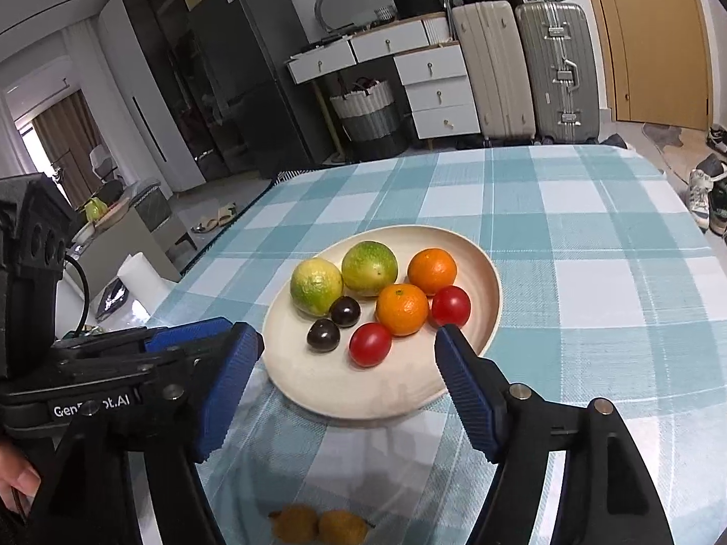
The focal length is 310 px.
Q: A point one quarter of the way from the paper roll at column 137, row 273 toward the red tomato at column 369, row 346 lies on which side of the paper roll at column 137, row 273, left or right?
A: right
Q: If crop_x is updated from the red tomato at column 369, row 346's center x to the paper roll at column 137, row 273's center x, does the crop move toward the left or right?
A: left
Q: A laser rangefinder at the camera fires one pulse that strikes both the paper roll at column 137, row 273 and the red tomato at column 369, row 346. Does the reflection off the paper roll at column 137, row 273 come back later?
A: yes
Q: Does the paper roll at column 137, row 273 fall short of being as far from the camera as the red tomato at column 369, row 346?
A: no
